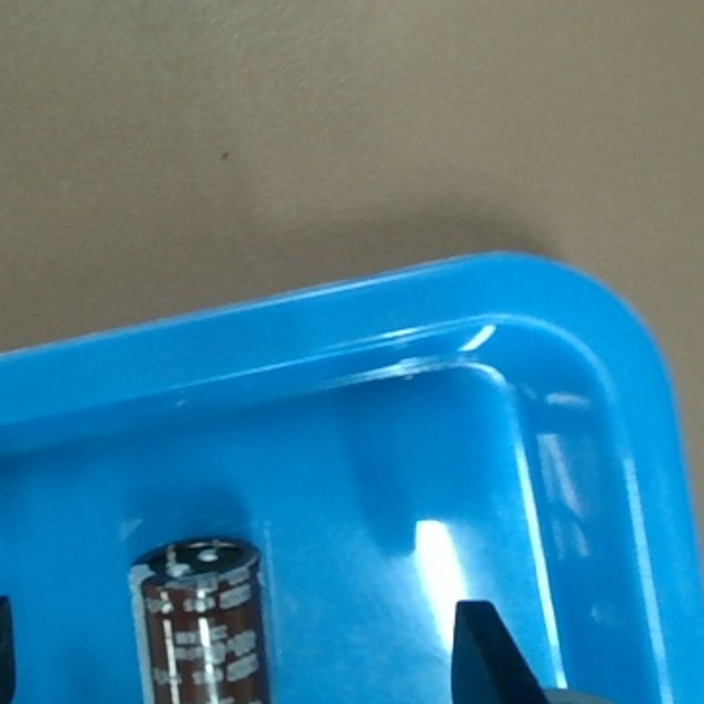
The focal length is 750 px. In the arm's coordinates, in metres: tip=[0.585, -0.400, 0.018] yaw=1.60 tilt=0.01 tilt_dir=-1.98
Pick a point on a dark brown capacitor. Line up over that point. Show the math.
Dark brown capacitor: at (193, 589)
Spot straight below the gripper: (233, 640)
Error right in the picture ≈ -0.008 m
Error up in the picture ≈ 0.013 m
Picture right, in the arm's axes = (cos(yaw), sin(yaw)) = (cos(1.60), sin(1.60)) = (-0.029, 1.000)
Picture up, in the arm's axes = (-sin(yaw), cos(yaw)) = (-1.000, -0.029)
Move = error right × picture right + error up × picture up = -0.008 × (-0.029, 1.000) + 0.013 × (-1.000, -0.029) = (-0.013, -0.008) m
Target = tip + move = (0.585, -0.400) + (-0.013, -0.008) = (0.572, -0.408) m
Length of the move = √((-0.013)² + (-0.008)²) = 0.015 m
Lined up to begin with (within 0.02 m)? 0.015 < 0.02, so yes
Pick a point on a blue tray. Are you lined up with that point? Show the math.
Blue tray: at (425, 436)
Spot straight below the gripper: (233, 640)
Error right in the picture ≈ 0.046 m
Error up in the picture ≈ 0.040 m
Picture right, in the arm's axes = (cos(yaw), sin(yaw)) = (cos(1.60), sin(1.60)) = (-0.029, 1.000)
Picture up, in the arm's axes = (-sin(yaw), cos(yaw)) = (-1.000, -0.029)
Move = error right × picture right + error up × picture up = 0.046 × (-0.029, 1.000) + 0.040 × (-1.000, -0.029) = (-0.041, 0.045) m
Target = tip + move = (0.585, -0.400) + (-0.041, 0.045) = (0.544, -0.355) m
Length of the move = √((-0.041)² + 0.045²) = 0.061 m
Lined up (within 0.02 m)? 0.061 ≥ 0.02, so no
